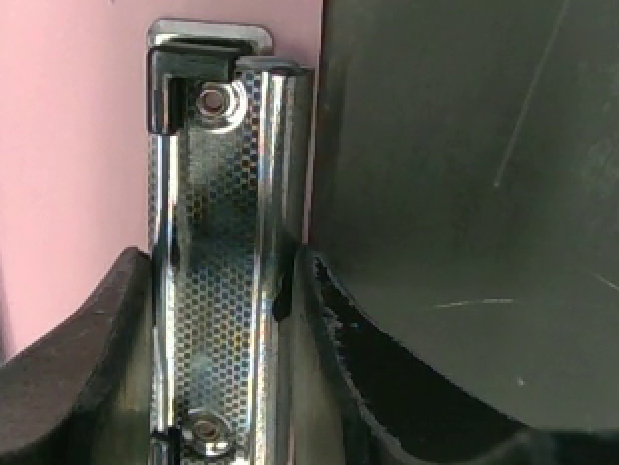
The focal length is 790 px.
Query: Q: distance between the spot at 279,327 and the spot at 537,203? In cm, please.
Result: 5.3 cm
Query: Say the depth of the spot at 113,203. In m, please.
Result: It's 0.165 m away.
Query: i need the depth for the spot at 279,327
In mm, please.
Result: It's 152 mm away.
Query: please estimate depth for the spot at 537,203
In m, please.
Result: It's roughly 0.136 m from the lens.
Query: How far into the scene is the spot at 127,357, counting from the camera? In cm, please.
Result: I'd say 9.4 cm.
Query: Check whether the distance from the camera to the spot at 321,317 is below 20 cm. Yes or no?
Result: yes
